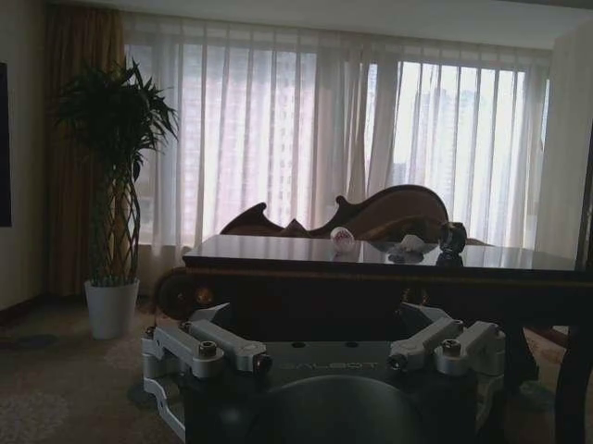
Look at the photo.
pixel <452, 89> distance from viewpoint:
318 centimeters
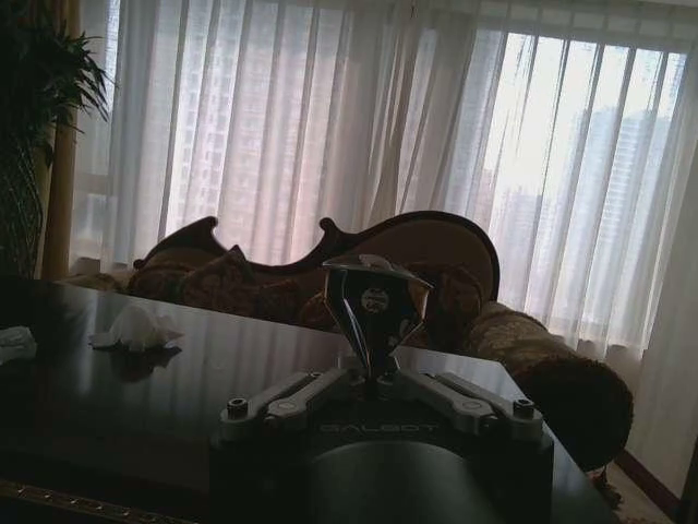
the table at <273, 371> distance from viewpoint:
52 centimeters
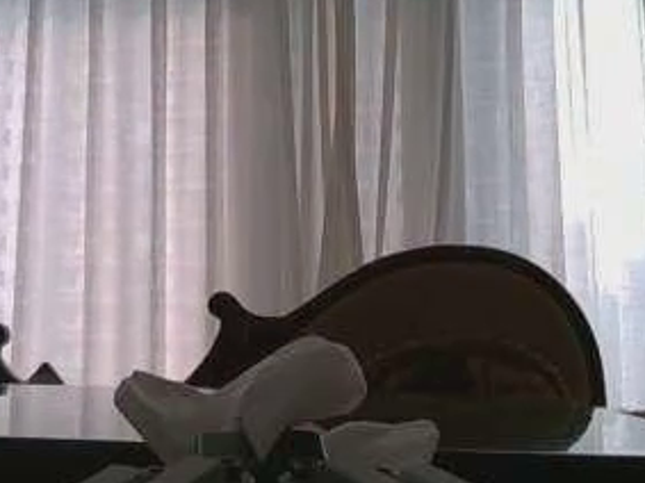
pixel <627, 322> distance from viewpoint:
254 centimeters
